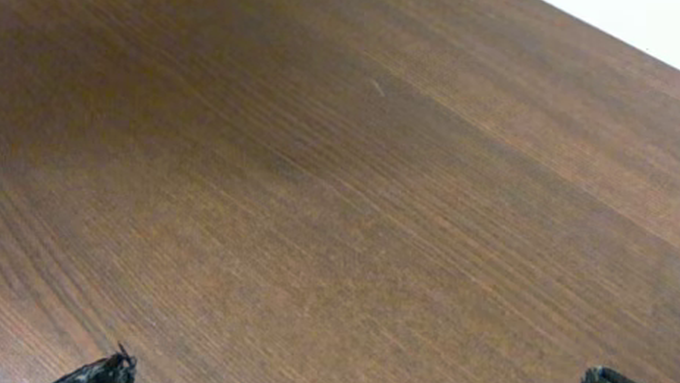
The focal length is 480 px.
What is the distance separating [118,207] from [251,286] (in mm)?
108

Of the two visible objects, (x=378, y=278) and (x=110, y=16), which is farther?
(x=110, y=16)

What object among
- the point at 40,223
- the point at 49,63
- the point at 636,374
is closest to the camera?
the point at 636,374

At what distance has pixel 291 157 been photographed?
337 millimetres

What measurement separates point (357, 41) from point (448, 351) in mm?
249

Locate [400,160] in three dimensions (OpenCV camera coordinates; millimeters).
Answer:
(42, -21, 334)

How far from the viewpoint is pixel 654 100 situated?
35.5 centimetres

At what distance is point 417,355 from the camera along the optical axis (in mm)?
269

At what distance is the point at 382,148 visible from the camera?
339mm

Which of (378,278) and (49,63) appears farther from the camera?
(49,63)

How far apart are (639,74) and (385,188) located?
0.23 meters

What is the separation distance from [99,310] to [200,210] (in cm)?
8.4

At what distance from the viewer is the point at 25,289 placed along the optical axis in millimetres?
295

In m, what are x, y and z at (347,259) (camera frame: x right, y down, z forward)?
(0.005, 0.043, 0.299)

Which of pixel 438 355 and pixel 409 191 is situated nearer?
pixel 438 355

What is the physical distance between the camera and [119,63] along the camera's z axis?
1.255 feet

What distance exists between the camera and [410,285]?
290 mm

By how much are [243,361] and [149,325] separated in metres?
0.06

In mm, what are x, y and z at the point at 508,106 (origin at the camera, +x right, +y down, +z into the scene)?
(127, -64, 355)

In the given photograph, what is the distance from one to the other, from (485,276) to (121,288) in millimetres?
224

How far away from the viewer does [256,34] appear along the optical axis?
396 millimetres

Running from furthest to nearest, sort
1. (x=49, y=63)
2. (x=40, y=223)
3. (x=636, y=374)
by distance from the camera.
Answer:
(x=49, y=63) > (x=40, y=223) > (x=636, y=374)

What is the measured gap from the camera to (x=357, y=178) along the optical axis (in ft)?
1.08
